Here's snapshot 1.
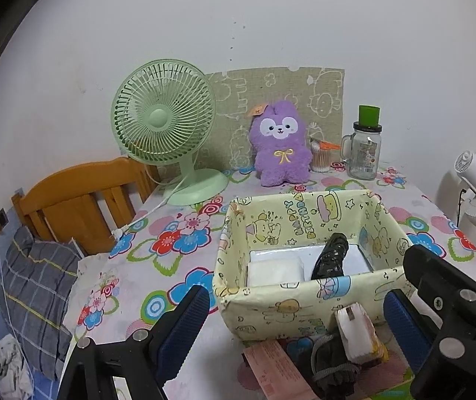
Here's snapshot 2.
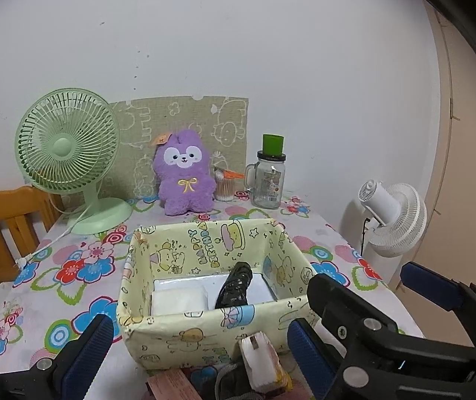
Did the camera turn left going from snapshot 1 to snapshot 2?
no

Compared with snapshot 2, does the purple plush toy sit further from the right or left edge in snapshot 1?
left

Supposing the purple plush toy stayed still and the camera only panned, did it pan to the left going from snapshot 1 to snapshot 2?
no

